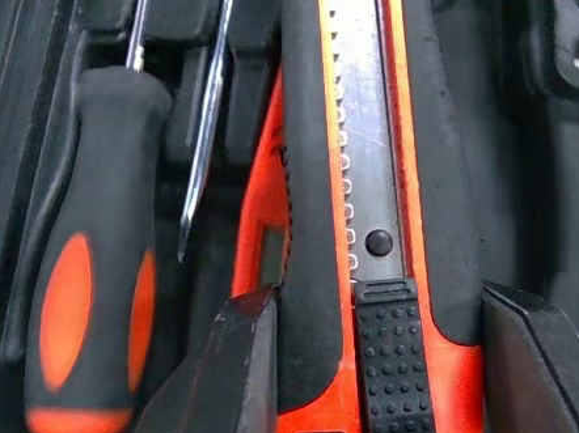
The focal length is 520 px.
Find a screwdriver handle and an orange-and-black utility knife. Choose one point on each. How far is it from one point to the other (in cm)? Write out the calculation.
Screwdriver handle: pixel (92, 336), depth ≈ 10.6 cm
Orange-and-black utility knife: pixel (362, 220), depth ≈ 10.0 cm
Gap across the image ≈ 6.0 cm
Depth gap = 10.6 - 10.0 = 0.6 cm
Total distance = √(gap across the image² + depth gap²) = √(6.0² + 0.6²) = 6.0 cm
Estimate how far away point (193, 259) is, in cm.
12.1
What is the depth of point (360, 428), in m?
0.091
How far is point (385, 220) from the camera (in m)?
0.100
